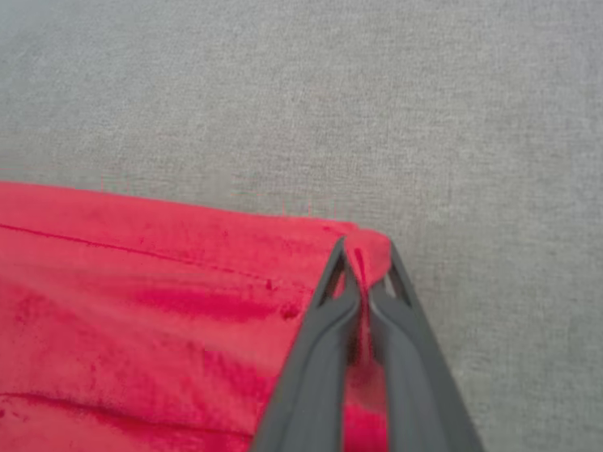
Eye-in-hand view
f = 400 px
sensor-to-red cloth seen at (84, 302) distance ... 22.7 centimetres
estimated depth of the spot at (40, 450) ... 20.2 centimetres
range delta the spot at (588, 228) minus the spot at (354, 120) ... -6.1 centimetres
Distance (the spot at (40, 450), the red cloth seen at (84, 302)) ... 7.2 centimetres
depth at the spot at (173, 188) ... 24.5 centimetres
